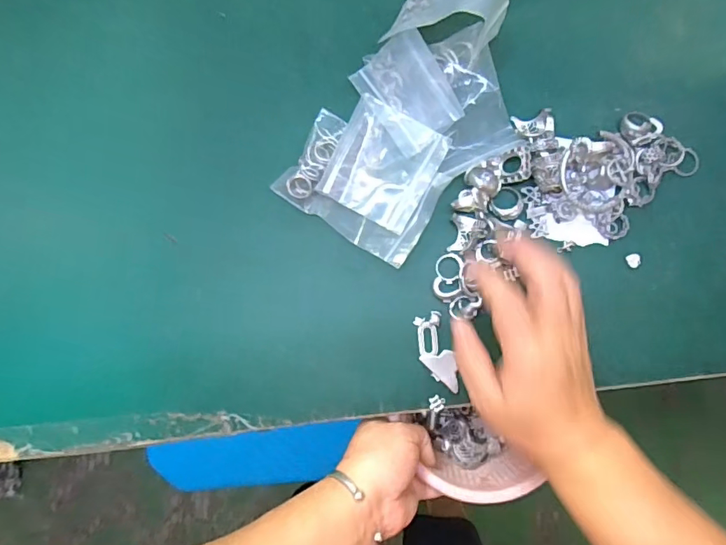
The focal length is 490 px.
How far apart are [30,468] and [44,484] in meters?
0.05

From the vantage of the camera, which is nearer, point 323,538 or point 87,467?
point 323,538

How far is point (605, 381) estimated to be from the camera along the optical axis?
35.7cm

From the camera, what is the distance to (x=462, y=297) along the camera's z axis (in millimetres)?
366

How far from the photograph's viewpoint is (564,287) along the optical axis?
293 mm

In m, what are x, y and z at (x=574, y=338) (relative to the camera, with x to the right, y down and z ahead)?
(0.129, 0.040, 0.294)

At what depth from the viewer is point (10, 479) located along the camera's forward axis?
3.654 feet

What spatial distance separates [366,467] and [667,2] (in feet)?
1.37

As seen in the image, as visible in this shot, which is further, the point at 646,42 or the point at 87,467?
the point at 87,467

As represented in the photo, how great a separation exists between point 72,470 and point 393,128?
1152mm

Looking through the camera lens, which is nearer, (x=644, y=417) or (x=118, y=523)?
(x=644, y=417)

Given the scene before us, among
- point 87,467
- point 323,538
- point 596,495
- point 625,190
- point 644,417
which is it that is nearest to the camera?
point 596,495

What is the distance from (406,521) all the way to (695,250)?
28.8 centimetres

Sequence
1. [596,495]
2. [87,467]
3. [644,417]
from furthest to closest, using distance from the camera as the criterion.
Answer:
[87,467] → [644,417] → [596,495]

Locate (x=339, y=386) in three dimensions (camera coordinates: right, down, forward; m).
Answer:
(-0.017, 0.087, 0.377)

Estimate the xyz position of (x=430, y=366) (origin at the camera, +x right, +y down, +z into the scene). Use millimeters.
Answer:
(51, 70, 368)

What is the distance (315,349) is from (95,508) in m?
1.05

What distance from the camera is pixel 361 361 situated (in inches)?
14.86

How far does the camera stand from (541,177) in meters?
0.36

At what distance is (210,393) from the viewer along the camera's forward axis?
15.25 inches

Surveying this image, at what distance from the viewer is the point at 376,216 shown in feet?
1.18

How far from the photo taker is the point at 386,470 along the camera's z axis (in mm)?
336

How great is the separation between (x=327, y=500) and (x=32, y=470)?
1.13m
